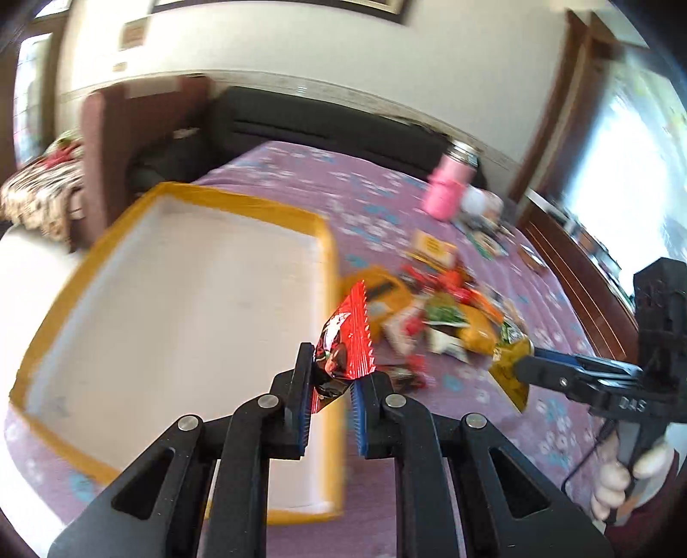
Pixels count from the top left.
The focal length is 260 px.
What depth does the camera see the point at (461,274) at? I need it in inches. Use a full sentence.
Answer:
Looking through the camera, the point at (461,274) is about 13.2 inches away.
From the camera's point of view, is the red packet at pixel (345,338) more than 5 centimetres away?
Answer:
Yes
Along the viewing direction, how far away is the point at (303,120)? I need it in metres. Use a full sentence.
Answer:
The camera is separated from the point at (303,120) by 1.336 metres.
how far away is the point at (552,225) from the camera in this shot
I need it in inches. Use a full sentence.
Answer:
In camera coordinates, the point at (552,225) has a depth of 39.7 inches.
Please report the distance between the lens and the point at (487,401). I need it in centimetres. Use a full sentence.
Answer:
From where the picture was taken, the point at (487,401) is about 23.2 centimetres away.
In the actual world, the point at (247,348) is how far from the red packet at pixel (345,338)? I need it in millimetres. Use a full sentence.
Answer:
A string stretched from the point at (247,348) to the red packet at pixel (345,338) would measure 131 millimetres.
